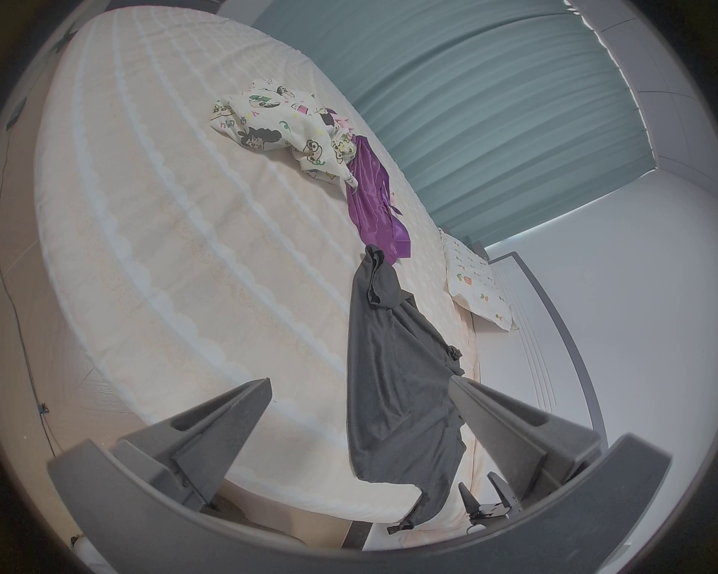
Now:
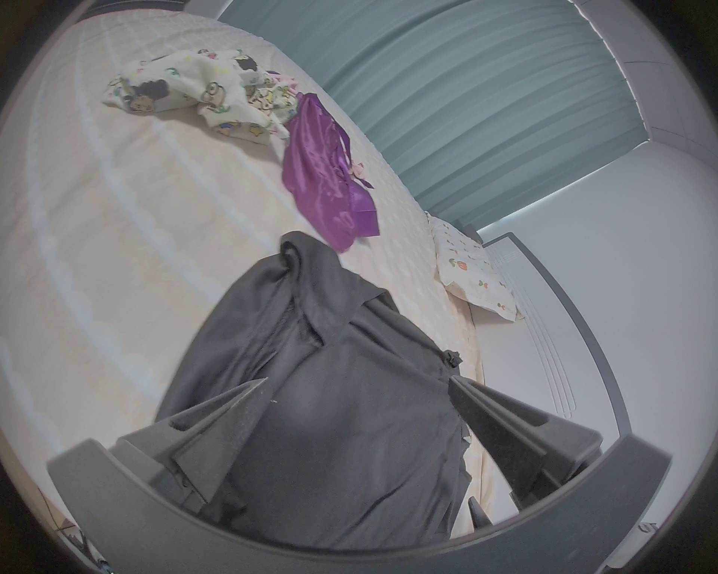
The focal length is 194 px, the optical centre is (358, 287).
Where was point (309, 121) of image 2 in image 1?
[364, 165]
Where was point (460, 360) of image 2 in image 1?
[460, 355]
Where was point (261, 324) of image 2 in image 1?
[355, 310]
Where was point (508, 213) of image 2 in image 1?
[515, 233]
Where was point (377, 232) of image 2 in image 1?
[408, 256]
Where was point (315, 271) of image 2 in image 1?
[379, 282]
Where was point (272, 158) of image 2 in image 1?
[341, 196]
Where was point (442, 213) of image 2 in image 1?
[454, 230]
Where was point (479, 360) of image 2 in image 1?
[477, 361]
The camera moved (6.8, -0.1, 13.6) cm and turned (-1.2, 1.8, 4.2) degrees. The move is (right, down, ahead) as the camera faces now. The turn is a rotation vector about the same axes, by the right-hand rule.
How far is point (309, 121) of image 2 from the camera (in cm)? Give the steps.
Match in image 1: (364, 165)
Lens distortion: too large to triangulate
Estimated depth ≈ 27.3 cm
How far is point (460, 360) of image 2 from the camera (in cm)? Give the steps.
Match in image 1: (460, 355)
Lens distortion: too large to triangulate
Estimated depth ≈ 42.2 cm
